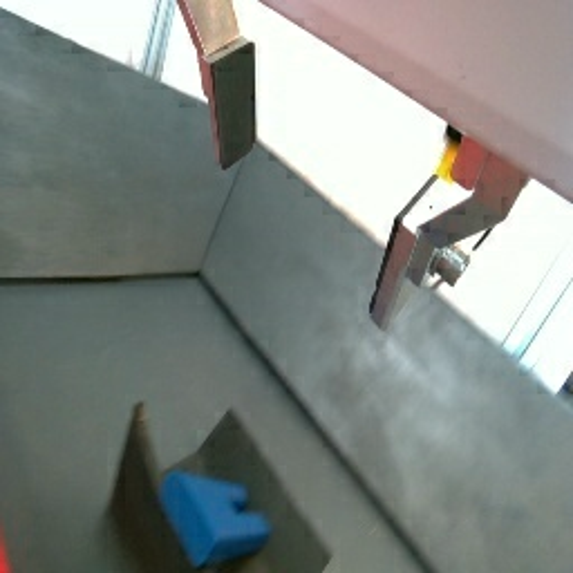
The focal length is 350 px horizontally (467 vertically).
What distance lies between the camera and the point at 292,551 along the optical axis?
0.26 meters

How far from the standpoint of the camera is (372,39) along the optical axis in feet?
0.25

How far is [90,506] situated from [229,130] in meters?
0.21

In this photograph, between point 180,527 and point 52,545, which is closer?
point 180,527

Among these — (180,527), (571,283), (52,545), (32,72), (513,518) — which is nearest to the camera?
(180,527)

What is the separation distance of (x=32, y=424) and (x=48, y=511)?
58mm

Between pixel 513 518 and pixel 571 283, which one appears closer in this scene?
pixel 513 518

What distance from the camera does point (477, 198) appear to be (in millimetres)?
86

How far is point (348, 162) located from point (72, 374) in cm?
48.3

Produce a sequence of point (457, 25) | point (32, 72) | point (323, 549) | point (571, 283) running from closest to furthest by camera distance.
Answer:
point (457, 25) → point (323, 549) → point (32, 72) → point (571, 283)

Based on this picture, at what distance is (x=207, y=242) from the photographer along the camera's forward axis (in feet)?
1.73

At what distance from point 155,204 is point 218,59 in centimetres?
35.9

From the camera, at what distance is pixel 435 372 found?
40.4 cm

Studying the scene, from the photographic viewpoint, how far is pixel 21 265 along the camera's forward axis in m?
0.34

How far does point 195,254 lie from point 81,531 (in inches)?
12.80

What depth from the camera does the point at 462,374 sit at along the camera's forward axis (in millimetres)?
400

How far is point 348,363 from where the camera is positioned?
0.42 metres

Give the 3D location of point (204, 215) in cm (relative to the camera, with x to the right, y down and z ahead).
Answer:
(-11.3, -8.2, 52.7)

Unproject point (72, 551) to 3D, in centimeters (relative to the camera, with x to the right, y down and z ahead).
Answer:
(-12.8, 12.2, 21.4)

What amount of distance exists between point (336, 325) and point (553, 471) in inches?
9.71

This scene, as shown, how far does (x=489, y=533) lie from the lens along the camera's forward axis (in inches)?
13.16

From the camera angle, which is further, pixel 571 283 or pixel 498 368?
pixel 571 283

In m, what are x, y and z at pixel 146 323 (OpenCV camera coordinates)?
(-0.151, 0.029, 0.395)
